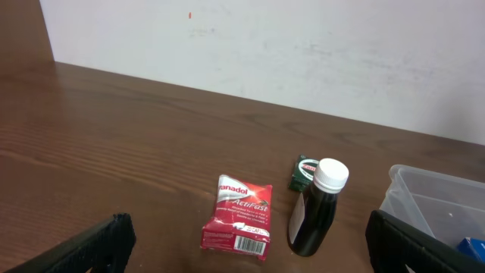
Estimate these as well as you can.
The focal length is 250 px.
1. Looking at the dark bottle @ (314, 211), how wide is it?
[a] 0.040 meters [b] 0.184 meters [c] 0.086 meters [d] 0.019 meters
[a]
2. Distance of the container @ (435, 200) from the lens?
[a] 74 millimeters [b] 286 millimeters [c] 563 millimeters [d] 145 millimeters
[b]
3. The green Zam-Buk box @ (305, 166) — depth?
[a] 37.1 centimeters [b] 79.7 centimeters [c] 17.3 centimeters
[a]
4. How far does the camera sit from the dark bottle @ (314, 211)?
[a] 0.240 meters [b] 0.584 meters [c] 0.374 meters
[a]
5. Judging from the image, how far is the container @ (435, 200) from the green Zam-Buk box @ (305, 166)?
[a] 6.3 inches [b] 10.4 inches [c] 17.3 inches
[a]
